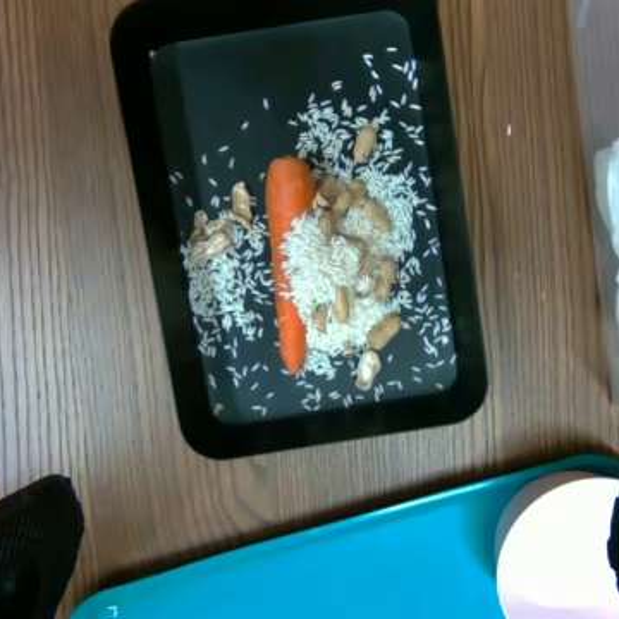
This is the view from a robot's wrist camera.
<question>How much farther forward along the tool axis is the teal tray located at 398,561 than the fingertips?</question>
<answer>roughly 19.9 centimetres</answer>
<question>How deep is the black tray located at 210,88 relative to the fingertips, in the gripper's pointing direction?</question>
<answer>roughly 30.7 centimetres</answer>
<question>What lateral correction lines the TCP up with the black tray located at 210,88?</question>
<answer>left: 8.7 centimetres</answer>
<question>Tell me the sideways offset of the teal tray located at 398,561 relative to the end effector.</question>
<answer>right: 3.5 centimetres</answer>
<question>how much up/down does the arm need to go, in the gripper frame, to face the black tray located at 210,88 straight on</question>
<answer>up: 4.4 centimetres</answer>
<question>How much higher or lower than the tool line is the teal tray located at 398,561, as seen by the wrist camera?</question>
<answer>down: 25.2 centimetres</answer>
